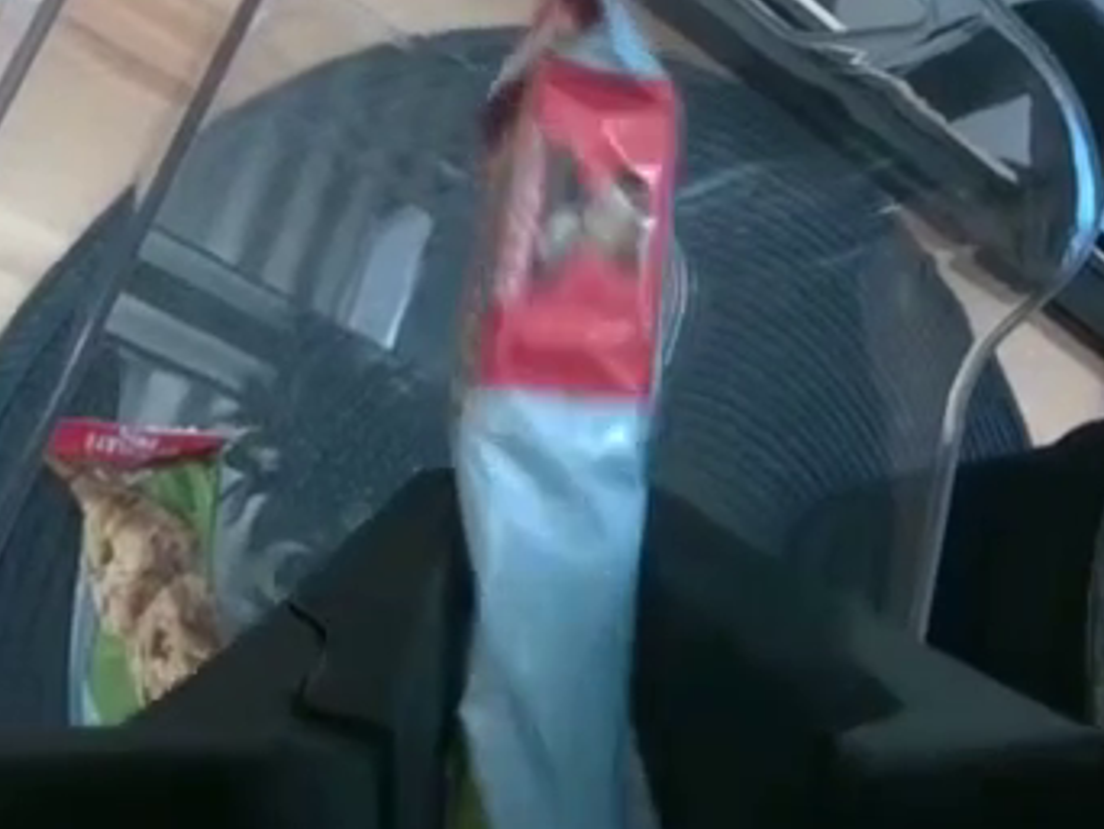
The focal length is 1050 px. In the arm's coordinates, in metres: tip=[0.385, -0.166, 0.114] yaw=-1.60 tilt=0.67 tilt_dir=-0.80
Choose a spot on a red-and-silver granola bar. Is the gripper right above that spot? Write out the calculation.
Red-and-silver granola bar: at (566, 298)
Spot straight below the gripper: (212, 476)
Offset right in the picture ≈ -0.013 m, after correcting for the viewing angle (in raw pixels, the point is right of the landing spot)
Offset up in the picture ≈ 0.019 m
Picture right, in the arm's axes = (cos(yaw), sin(yaw)) = (cos(-1.60), sin(-1.60)) = (-0.029, -1.000)
Picture up, in the arm's axes = (-sin(yaw), cos(yaw)) = (1.000, -0.029)
Move = offset right · picture right + offset up · picture up = -0.013 · (-0.029, -1.000) + 0.019 · (1.000, -0.029) = (0.019, 0.012) m
New position = tip + move = (0.385, -0.166) + (0.019, 0.012) = (0.404, -0.154) m
Distance to move = √(0.019² + 0.012²) = 0.022 m
Lined up (within 0.02 m)? 0.022 ≥ 0.02, so no
